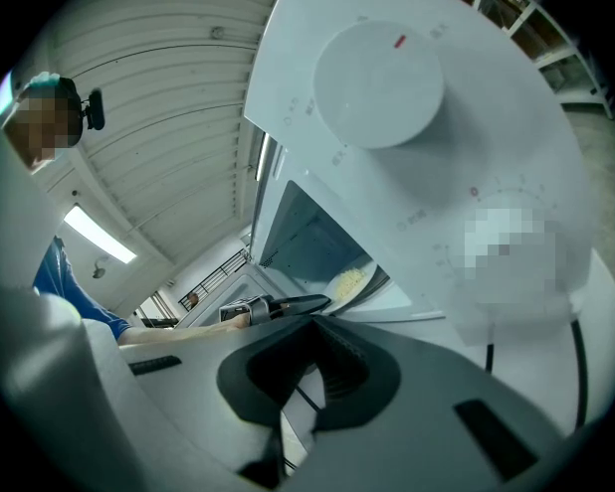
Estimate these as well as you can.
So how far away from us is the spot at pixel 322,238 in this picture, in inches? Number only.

18

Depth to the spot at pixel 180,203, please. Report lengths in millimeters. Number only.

1883

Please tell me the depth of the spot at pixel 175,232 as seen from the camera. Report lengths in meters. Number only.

2.18

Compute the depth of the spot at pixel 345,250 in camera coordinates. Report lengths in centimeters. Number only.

48

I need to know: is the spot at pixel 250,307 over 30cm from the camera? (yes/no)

no

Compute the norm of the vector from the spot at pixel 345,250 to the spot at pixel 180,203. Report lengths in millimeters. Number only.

2607

